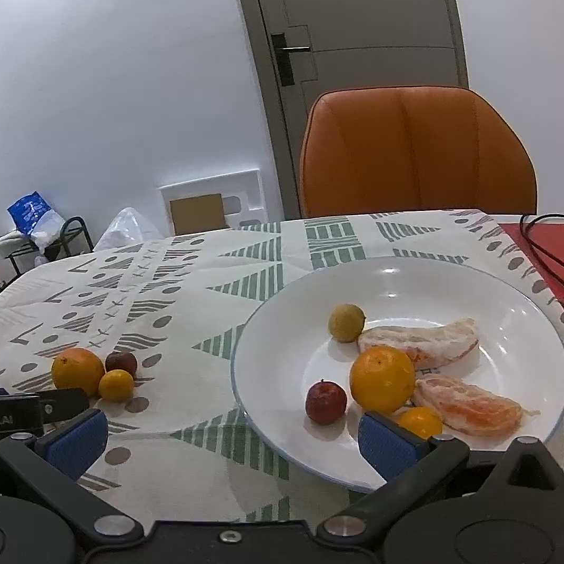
1. How long would a straight line from the white plate at (285,349) to the red fruit at (325,404) be?
60 mm
2. Before I do anything, I need to know how wide the yellow-green fruit at (346,321) is.
25 mm
3. Find the distance between the white plate and the camera.
262 mm
4. need distance the small yellow fruit at (115,385) to the orange at (381,371)
182 mm
